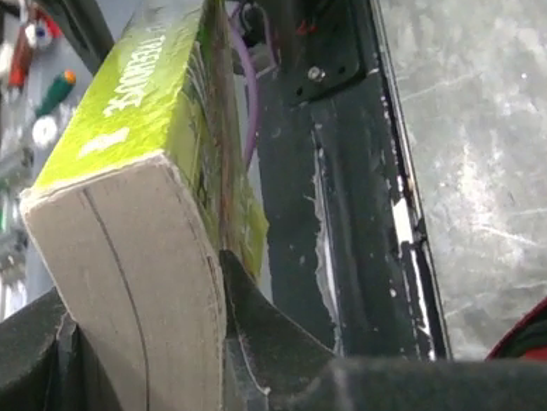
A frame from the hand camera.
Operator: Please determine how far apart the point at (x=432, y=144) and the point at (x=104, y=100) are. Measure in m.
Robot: 0.339 m
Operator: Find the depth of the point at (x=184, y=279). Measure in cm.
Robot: 10.2 cm
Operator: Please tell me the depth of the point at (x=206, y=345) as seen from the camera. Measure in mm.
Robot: 106 mm
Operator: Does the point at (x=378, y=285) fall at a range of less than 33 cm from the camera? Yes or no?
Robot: no
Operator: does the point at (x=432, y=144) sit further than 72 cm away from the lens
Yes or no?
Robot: no
